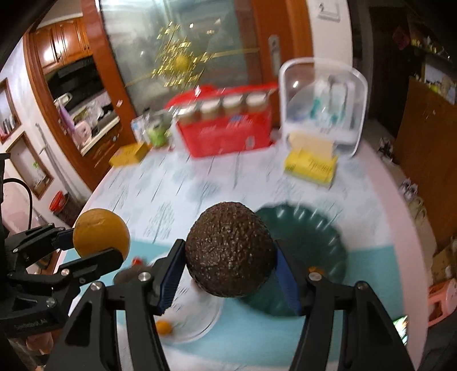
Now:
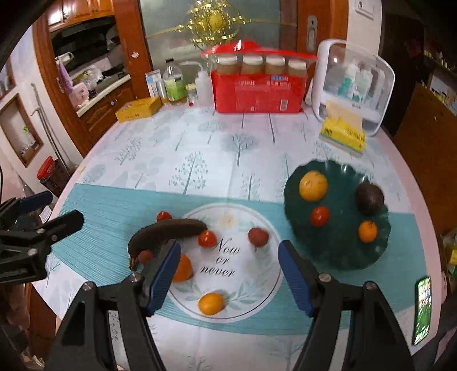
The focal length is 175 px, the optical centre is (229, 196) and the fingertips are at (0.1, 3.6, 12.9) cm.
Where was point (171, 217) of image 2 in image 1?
[142, 263]
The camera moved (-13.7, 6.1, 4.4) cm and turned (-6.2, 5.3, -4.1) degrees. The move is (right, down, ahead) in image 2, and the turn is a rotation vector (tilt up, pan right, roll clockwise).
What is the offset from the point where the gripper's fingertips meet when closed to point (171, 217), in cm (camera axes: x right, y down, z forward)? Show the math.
Same point in image 1: (142, 263)
Lens distortion: too large to triangulate
Depth ≈ 29.4 cm
Right of the camera ≈ -10.1 cm
Down from the camera ≈ 3.8 cm
From the fingertips = (right, down, depth) - fingertips = (-10.1, 3.8, 29.4) - (0.1, 3.6, 12.9) = (-10.2, 0.2, 16.5) cm
Between the fingers? no
